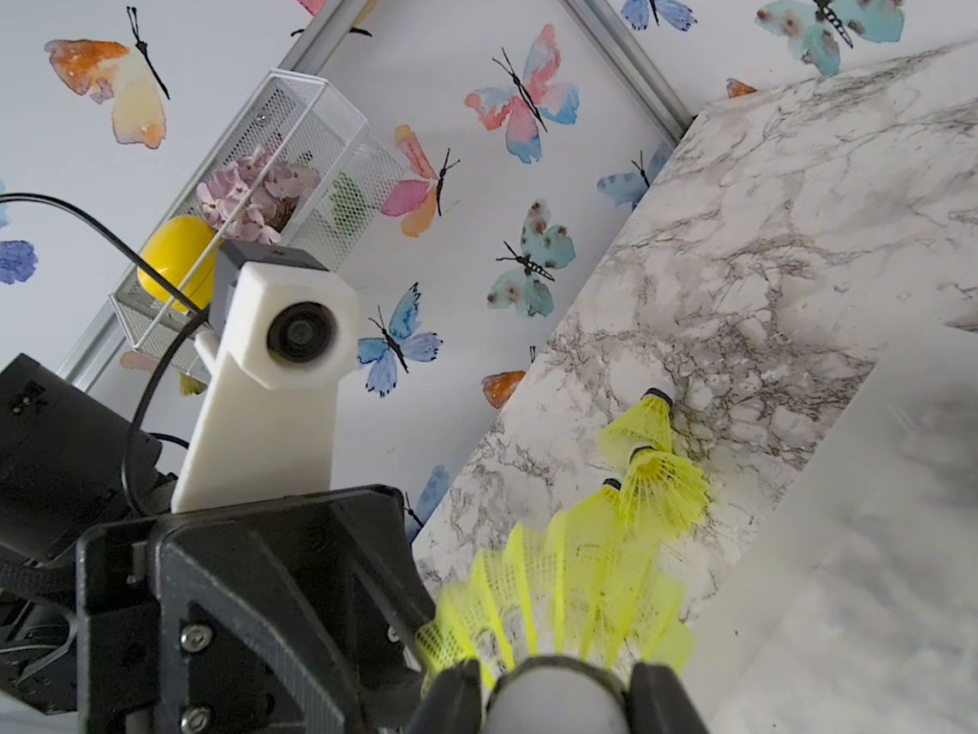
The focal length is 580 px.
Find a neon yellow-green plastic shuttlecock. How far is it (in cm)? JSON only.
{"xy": [641, 429], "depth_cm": 44.0}
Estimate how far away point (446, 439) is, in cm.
76.7
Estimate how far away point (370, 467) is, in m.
0.74
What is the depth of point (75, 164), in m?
0.56
